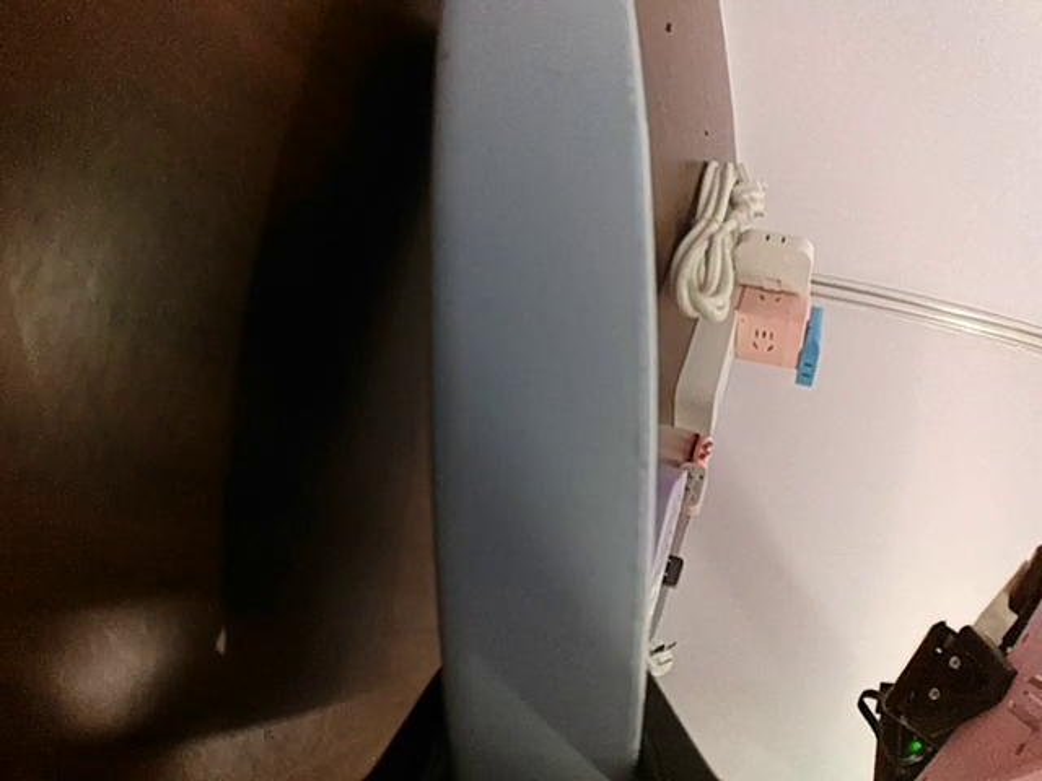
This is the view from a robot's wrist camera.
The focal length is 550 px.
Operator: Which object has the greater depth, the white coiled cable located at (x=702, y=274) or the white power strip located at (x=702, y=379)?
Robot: the white power strip
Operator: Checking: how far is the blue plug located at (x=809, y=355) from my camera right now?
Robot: 42.3 centimeters
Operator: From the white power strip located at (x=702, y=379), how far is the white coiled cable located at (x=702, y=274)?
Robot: 12.2 centimeters
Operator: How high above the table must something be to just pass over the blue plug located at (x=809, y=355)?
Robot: 10.2 centimeters
